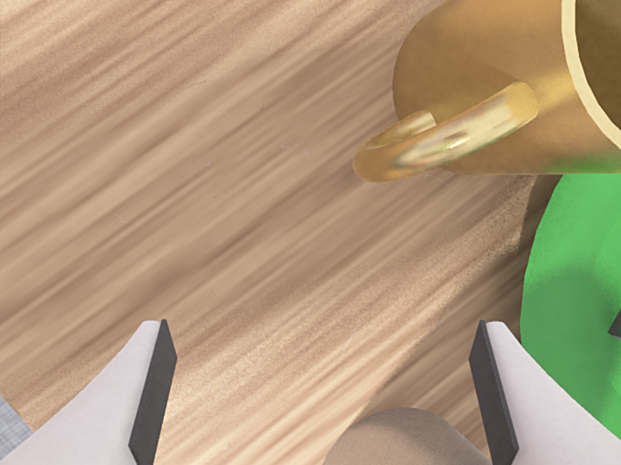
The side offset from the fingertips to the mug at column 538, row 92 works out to 49 millimeters to the right.
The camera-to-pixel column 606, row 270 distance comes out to 234 millimeters.
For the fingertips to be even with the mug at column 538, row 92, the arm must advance 46 millimeters.
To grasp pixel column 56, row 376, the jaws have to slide left.
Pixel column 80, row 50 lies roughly 134 millimeters from the fingertips.
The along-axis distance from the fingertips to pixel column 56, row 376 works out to 38 millimeters.
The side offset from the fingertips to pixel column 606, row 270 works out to 119 millimeters to the right.
